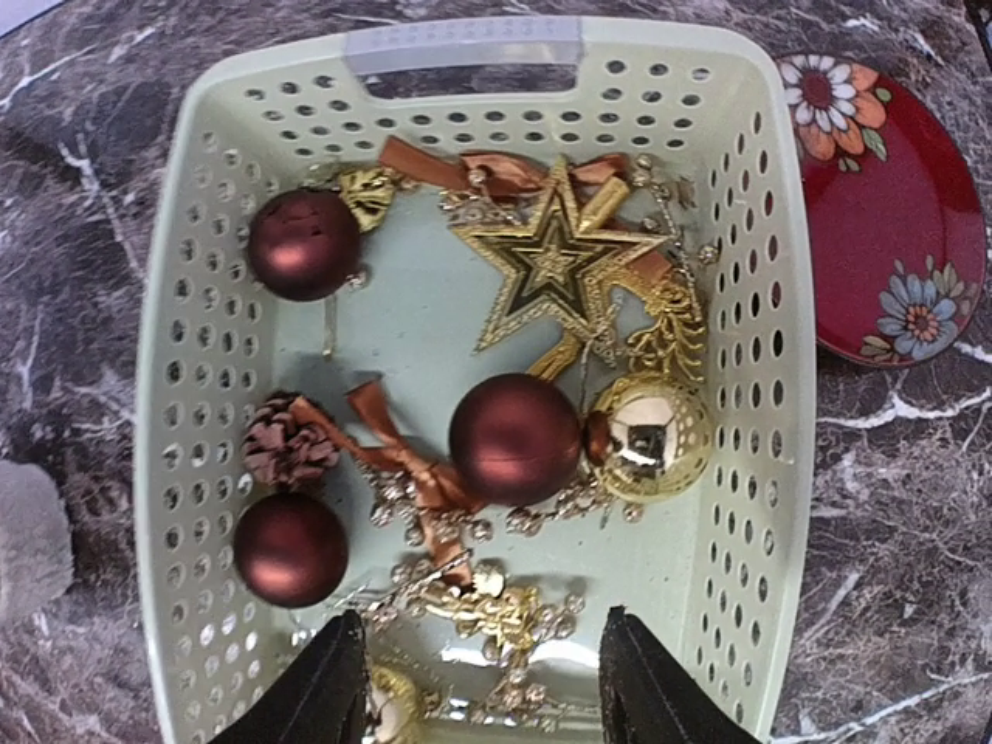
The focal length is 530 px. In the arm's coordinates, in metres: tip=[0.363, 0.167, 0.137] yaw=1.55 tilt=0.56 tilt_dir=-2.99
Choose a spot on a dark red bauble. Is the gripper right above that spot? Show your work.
Dark red bauble: pixel (515, 434)
Going straight down, the gripper lands at: (516, 528)
Offset right in the image ≈ 0.002 m
Offset up in the image ≈ 0.040 m
Image right, in the arm's axes = (cos(yaw), sin(yaw)) = (cos(1.55), sin(1.55)) = (0.021, 1.000)
Image up, in the arm's axes = (-sin(yaw), cos(yaw)) = (-1.000, 0.021)
Move = offset right * image right + offset up * image up = 0.002 * (0.021, 1.000) + 0.040 * (-1.000, 0.021) = (-0.040, 0.003) m
Goal = tip + move = (0.363, 0.167) + (-0.040, 0.003) = (0.323, 0.170) m
Length of the move = sqrt((-0.040)^2 + 0.003^2) = 0.040 m
Lined up (within 0.02 m)? 0.040 >= 0.02, so no
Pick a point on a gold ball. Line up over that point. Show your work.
Gold ball: pixel (659, 419)
Going straight down, the gripper lands at: (516, 528)
Offset right in the image ≈ 0.052 m
Offset up in the image ≈ 0.044 m
Image right, in the arm's axes = (cos(yaw), sin(yaw)) = (cos(1.55), sin(1.55)) = (0.021, 1.000)
Image up, in the arm's axes = (-sin(yaw), cos(yaw)) = (-1.000, 0.021)
Move = offset right * image right + offset up * image up = 0.052 * (0.021, 1.000) + 0.044 * (-1.000, 0.021) = (-0.043, 0.053) m
Goal = tip + move = (0.363, 0.167) + (-0.043, 0.053) = (0.320, 0.220) m
Length of the move = sqrt((-0.043)^2 + 0.053^2) = 0.068 m
Lined up already (within 0.02 m)? 0.068 >= 0.02, so no
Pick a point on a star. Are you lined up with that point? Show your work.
Star: pixel (555, 264)
Going straight down, the gripper lands at: (516, 528)
Offset right in the image ≈ 0.018 m
Offset up in the image ≈ 0.108 m
Image right, in the arm's axes = (cos(yaw), sin(yaw)) = (cos(1.55), sin(1.55)) = (0.021, 1.000)
Image up, in the arm's axes = (-sin(yaw), cos(yaw)) = (-1.000, 0.021)
Move = offset right * image right + offset up * image up = 0.018 * (0.021, 1.000) + 0.108 * (-1.000, 0.021) = (-0.108, 0.020) m
Goal = tip + move = (0.363, 0.167) + (-0.108, 0.020) = (0.255, 0.187) m
Length of the move = sqrt((-0.108)^2 + 0.020^2) = 0.110 m
Lined up (within 0.02 m)? 0.110 >= 0.02, so no
